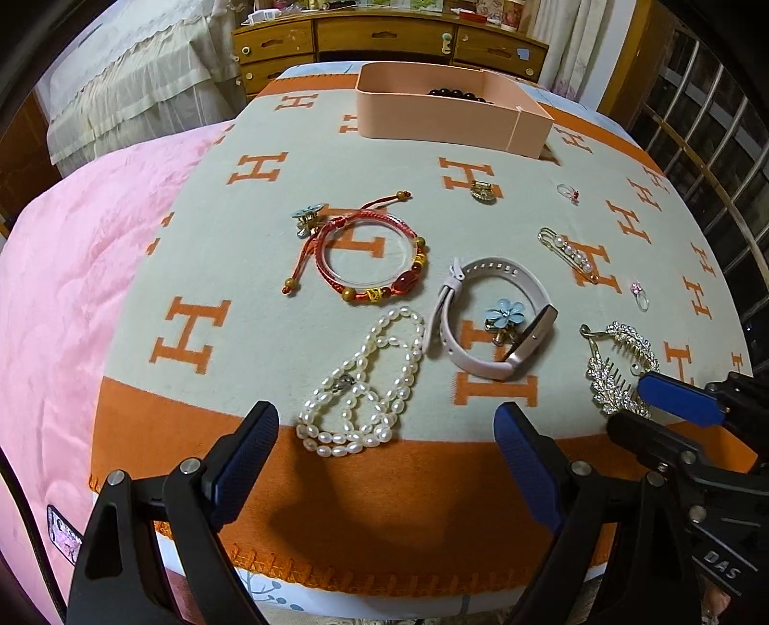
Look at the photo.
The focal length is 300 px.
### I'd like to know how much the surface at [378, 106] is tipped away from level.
Approx. 90°

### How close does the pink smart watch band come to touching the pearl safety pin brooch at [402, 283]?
Approx. 15 millimeters

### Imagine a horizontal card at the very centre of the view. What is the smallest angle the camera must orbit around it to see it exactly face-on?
Approx. 27°

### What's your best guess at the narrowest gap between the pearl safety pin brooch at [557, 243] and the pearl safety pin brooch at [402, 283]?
Approx. 87 millimeters

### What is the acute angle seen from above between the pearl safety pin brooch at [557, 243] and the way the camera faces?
Approx. 46°

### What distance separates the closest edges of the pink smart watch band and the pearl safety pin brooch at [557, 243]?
Approx. 39 millimeters

